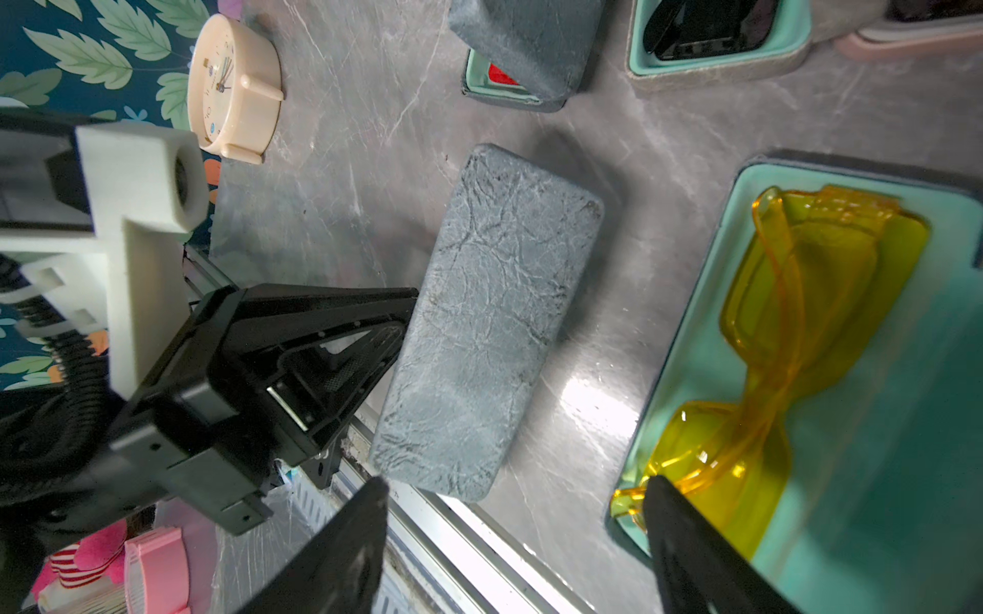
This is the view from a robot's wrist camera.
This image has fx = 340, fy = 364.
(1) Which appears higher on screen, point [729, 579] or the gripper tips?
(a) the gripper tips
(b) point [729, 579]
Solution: a
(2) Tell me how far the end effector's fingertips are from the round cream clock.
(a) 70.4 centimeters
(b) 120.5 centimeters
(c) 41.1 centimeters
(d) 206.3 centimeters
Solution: c
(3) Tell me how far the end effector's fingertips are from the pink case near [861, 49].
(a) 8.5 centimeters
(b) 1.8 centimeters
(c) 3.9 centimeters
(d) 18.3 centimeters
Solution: d
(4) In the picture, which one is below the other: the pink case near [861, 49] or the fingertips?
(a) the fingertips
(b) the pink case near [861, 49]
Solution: a
